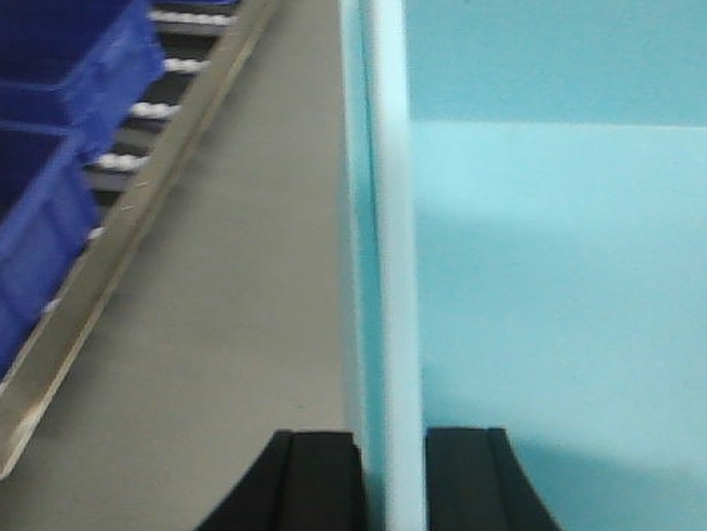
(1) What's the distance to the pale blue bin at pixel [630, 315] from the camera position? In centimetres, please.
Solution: ~18.5 centimetres.
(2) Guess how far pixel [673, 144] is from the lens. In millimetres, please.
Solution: ~215 millimetres.
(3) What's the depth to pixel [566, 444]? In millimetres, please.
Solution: ~171 millimetres.
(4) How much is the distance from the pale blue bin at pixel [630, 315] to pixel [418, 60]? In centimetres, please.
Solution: ~9.3 centimetres.
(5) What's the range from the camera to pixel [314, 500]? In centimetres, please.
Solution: ~9.4 centimetres.
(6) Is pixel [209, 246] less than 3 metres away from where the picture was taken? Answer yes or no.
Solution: Yes.
